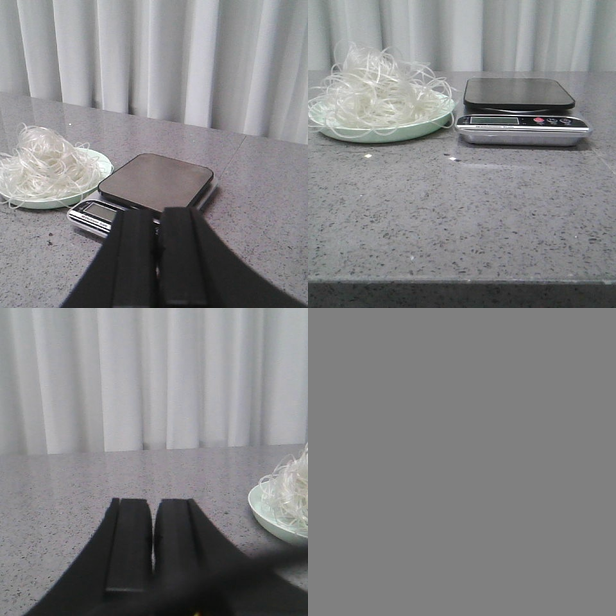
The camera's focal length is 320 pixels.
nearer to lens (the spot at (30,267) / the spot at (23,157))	The spot at (30,267).
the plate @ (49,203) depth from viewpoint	45.6 cm.
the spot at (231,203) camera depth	48.9 cm.
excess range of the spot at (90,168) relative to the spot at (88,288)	44.2 cm.
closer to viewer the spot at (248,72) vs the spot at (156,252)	The spot at (156,252).
